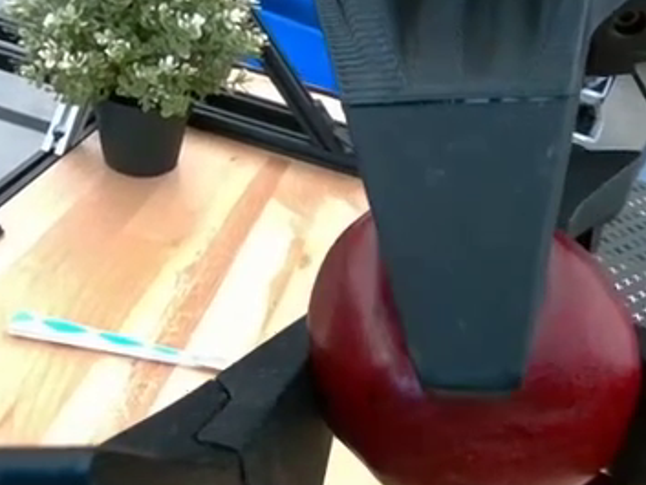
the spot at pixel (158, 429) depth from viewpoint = 6.4 centimeters
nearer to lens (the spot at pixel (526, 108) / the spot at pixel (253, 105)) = the spot at pixel (526, 108)
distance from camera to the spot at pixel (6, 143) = 198.2 centimeters
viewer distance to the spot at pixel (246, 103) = 66.1 centimeters
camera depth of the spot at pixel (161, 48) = 43.9 centimeters
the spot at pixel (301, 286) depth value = 48.7 centimeters
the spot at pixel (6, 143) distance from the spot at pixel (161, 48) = 178.3 centimeters
